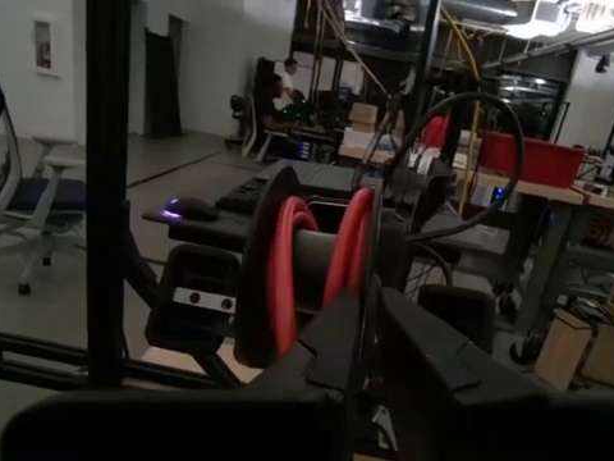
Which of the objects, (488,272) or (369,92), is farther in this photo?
(369,92)

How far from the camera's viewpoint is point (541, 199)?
7.730 feet

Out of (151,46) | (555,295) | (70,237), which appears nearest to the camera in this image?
(555,295)

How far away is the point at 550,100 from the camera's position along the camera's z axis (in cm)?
504.2

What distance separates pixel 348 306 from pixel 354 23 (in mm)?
5661

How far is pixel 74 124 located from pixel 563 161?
14.506 ft

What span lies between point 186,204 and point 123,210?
46.4 centimetres

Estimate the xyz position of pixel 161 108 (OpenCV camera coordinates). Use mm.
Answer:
(-2022, -1708, 5910)

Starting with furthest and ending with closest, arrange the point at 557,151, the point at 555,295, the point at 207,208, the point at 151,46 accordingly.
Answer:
the point at 151,46 > the point at 555,295 > the point at 557,151 > the point at 207,208

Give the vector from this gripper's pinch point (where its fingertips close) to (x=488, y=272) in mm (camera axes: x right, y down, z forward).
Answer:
(1137, 245, 2480)

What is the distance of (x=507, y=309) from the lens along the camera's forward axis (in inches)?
103.72

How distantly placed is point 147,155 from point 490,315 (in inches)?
214.08

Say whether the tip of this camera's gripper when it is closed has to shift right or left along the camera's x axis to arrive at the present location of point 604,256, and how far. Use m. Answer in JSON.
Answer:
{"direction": "right", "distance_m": 1.527}

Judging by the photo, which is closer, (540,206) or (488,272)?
(540,206)

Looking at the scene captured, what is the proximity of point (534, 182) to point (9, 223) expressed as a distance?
2603 mm

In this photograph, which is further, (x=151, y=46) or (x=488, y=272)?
(x=151, y=46)

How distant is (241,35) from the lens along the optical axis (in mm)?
5659

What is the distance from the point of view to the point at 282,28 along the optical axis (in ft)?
18.07

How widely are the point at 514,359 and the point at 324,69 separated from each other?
4194 millimetres

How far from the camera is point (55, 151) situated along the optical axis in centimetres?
227.3

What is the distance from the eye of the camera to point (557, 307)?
7.214 ft

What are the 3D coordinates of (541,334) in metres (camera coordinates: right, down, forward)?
(1.315, 0.584, 2.252)

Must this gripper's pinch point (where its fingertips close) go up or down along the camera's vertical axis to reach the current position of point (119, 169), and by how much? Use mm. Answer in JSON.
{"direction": "up", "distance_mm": 91}

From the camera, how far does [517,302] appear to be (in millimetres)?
2609

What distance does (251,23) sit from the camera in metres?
5.58

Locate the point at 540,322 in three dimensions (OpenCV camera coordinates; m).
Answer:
(1.301, 0.510, 2.242)

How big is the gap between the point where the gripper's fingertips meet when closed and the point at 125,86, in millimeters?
467
